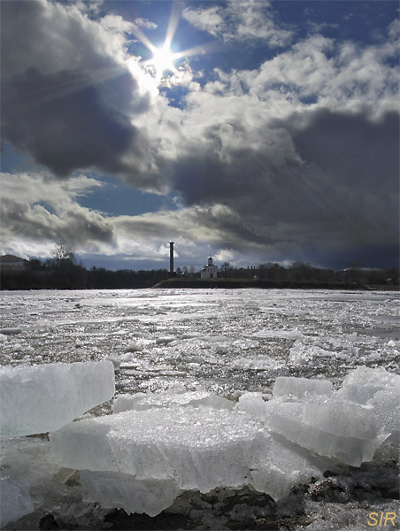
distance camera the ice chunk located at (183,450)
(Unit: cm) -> about 171.5 centimeters
